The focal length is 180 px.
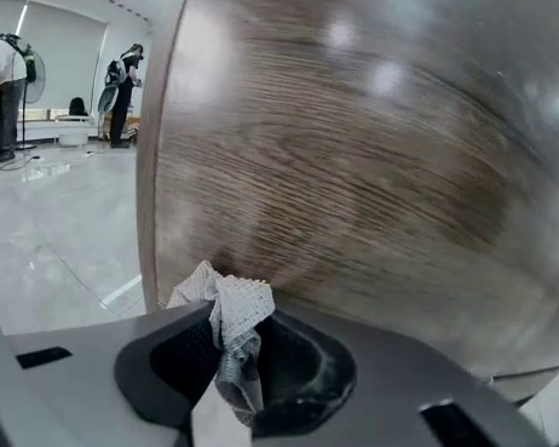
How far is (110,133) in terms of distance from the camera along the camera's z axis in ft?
5.881

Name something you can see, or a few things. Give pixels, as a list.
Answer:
- crumpled pale grey mesh cloth [230, 315]

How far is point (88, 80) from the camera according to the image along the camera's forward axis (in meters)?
1.716

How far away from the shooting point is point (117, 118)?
1.726 metres

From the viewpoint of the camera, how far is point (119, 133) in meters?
1.871

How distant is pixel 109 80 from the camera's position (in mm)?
1370

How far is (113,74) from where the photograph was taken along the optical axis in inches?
52.94
